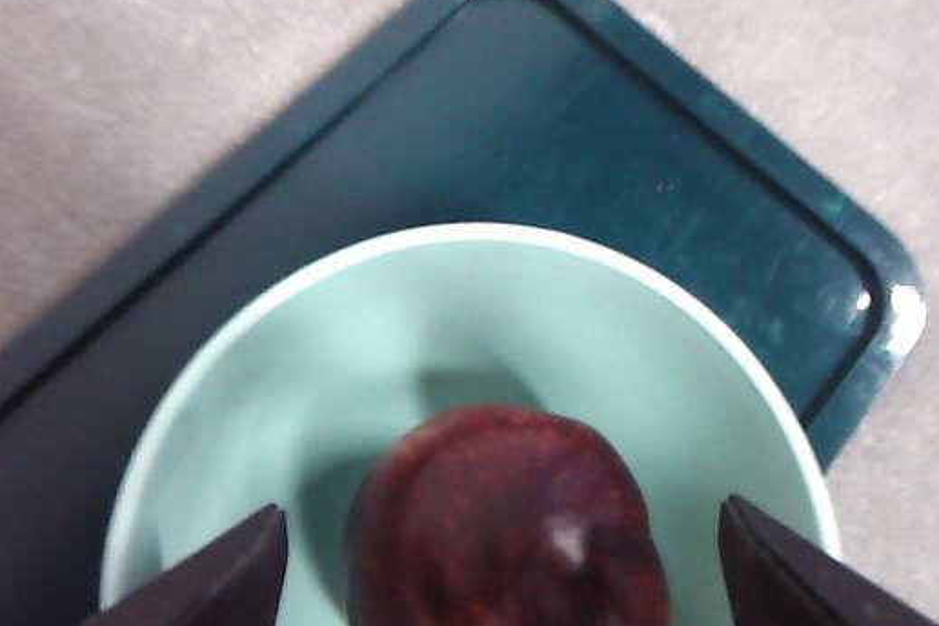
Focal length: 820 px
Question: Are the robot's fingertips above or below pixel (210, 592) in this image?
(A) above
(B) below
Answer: A

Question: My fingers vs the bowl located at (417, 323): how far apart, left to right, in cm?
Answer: 2.0cm to the left

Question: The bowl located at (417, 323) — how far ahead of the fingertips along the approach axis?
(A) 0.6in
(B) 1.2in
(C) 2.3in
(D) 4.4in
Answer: C

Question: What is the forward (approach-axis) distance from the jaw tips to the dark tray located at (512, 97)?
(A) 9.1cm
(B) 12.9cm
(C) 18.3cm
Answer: B

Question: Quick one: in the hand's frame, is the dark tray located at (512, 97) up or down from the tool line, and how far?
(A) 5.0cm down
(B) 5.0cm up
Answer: B

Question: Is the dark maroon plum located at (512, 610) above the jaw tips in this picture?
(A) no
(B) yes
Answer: A

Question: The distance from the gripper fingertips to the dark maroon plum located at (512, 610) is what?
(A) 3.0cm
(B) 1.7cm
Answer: B

